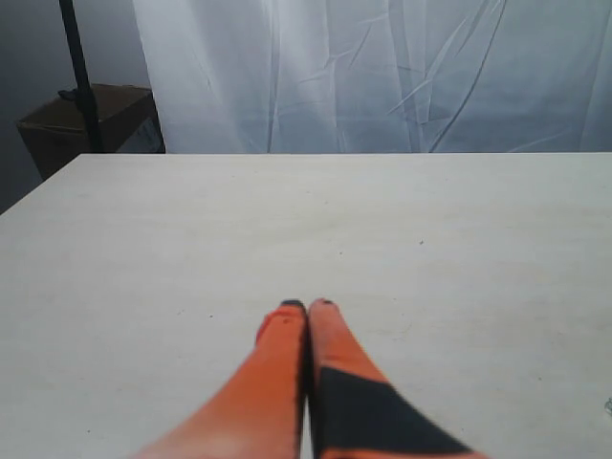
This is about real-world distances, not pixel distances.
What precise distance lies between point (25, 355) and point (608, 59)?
2.741 ft

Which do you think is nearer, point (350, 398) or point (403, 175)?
point (350, 398)

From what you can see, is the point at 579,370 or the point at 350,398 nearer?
the point at 350,398

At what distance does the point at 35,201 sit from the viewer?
0.598m

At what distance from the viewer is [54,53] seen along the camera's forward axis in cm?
91.1

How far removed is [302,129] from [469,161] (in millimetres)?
292

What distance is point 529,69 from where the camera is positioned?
0.745 metres

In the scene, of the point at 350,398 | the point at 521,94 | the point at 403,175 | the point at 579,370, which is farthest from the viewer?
the point at 521,94

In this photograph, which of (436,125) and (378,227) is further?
(436,125)

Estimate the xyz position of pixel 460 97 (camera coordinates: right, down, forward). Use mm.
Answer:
(257, -184, 780)

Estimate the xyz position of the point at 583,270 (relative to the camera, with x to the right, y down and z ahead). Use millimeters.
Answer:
(259, 57, 441)

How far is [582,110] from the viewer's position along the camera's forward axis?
30.14 inches

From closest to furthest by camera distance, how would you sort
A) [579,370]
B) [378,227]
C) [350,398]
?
[350,398] < [579,370] < [378,227]

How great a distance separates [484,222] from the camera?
20.48 inches

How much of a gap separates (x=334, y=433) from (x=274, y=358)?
0.023 meters

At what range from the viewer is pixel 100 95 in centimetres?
96.4

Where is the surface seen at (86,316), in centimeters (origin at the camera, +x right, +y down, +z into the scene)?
(-18.7, 9.3, 40.7)

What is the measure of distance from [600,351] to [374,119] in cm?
53.3

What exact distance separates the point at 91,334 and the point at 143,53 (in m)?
0.511

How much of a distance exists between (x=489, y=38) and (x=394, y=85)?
0.509ft

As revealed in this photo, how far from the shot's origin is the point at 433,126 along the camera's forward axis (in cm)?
80.9

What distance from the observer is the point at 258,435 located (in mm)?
63

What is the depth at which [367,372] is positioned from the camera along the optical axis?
0.275 feet
